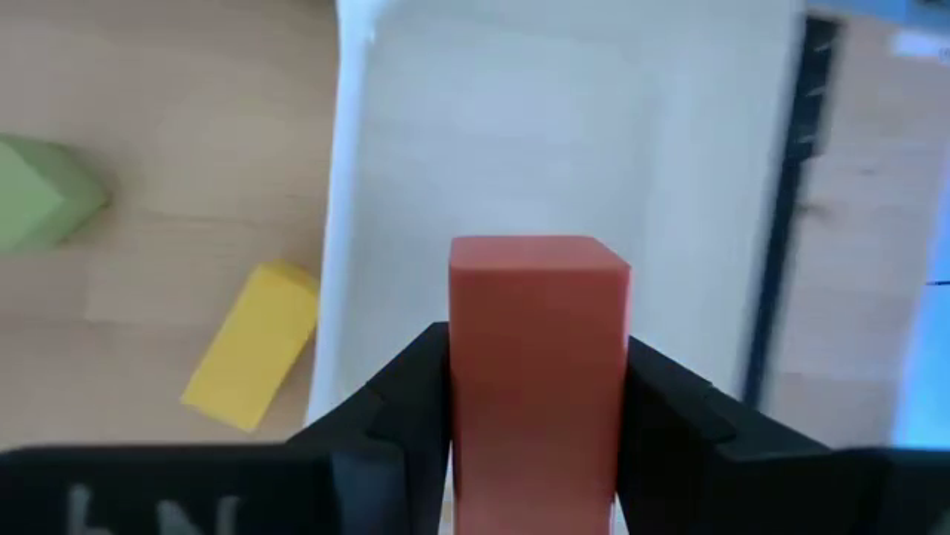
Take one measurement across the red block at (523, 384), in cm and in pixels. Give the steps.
True span ≈ 2.9 cm
Opposite edges: (451, 384), (624, 384)
Span in the image = 624 - 451 = 173 px
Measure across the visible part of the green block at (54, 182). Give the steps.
True span ≈ 4.1 cm
Opposite edges: (54, 143), (54, 245)
Span in the image = 245 - 143 = 102 px
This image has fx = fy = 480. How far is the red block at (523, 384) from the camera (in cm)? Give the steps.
Depth = focal length × true span / span in the image = 480 × 2.9 / 173 = 8.0 cm
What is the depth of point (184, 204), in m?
0.20
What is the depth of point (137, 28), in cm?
19.5
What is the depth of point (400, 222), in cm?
22.1
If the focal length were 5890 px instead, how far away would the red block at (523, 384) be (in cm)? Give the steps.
Depth = focal length × true span / span in the image = 5890 × 2.9 / 173 = 98.7 cm
